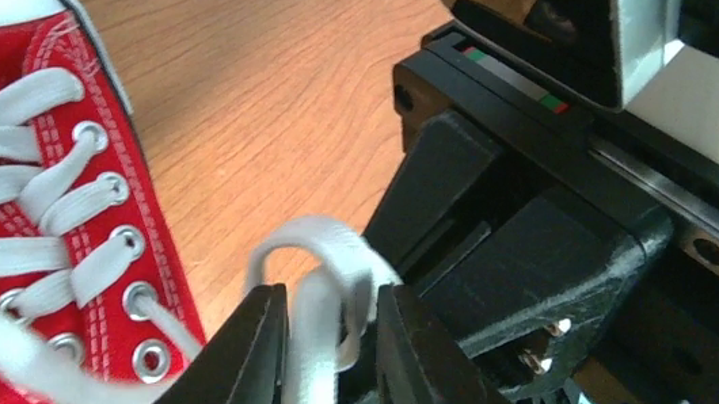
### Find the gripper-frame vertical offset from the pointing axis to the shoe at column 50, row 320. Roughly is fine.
3 cm down

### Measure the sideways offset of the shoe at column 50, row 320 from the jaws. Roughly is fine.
7 cm to the left

